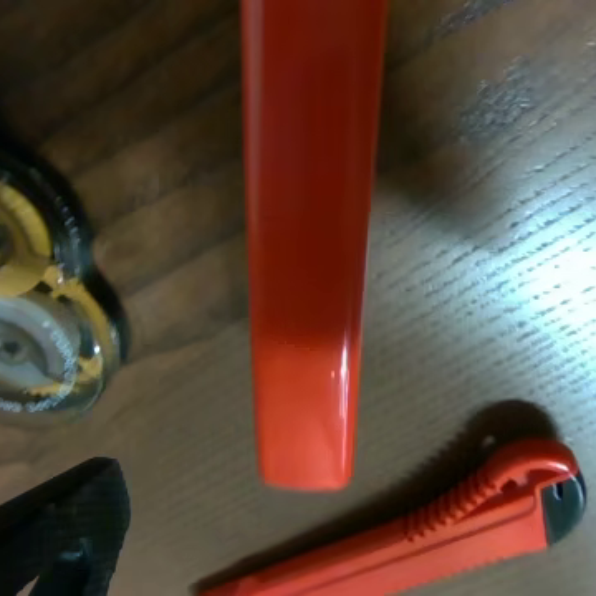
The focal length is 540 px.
Looking at the image, the red box cutter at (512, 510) is positioned relative to the glossy red bar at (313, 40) in this vertical direction: down.
If the robot picked up the red box cutter, it would carry it to the glossy red bar by moving it to the left in the frame.
Pushing the glossy red bar to the red box cutter moves it, in depth from the camera, farther
